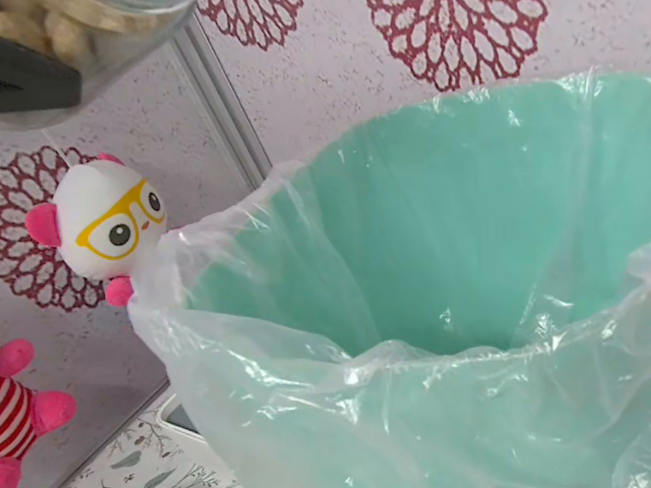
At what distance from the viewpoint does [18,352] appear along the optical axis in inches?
25.46

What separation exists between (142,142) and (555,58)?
0.516 m

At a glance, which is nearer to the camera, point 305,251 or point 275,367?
point 275,367

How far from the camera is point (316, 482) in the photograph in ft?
0.674

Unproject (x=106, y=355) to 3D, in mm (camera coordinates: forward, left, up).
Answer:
(796, 250, -133)

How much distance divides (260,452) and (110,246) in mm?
537

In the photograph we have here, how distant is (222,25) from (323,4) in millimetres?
171

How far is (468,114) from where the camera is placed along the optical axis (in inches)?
13.58

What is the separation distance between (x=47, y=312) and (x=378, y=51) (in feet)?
1.506

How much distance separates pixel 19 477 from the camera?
0.642 meters

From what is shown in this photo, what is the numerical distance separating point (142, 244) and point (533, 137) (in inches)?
20.06

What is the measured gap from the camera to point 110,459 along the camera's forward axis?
26.68 inches

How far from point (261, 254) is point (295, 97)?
0.520 m

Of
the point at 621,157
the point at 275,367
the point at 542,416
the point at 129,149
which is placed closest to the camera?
the point at 542,416

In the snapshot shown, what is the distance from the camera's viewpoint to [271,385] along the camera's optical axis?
0.620 feet

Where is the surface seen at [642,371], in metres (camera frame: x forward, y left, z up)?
(0.147, -0.091, -0.033)

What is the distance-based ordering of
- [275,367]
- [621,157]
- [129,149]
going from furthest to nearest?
[129,149] > [621,157] > [275,367]

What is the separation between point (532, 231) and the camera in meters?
0.353

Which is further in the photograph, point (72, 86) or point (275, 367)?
point (72, 86)

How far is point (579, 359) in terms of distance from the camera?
0.151m

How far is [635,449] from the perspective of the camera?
155mm

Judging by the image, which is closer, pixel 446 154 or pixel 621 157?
pixel 621 157

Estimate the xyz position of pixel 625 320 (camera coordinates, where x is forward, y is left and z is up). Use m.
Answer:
(0.148, -0.085, -0.019)
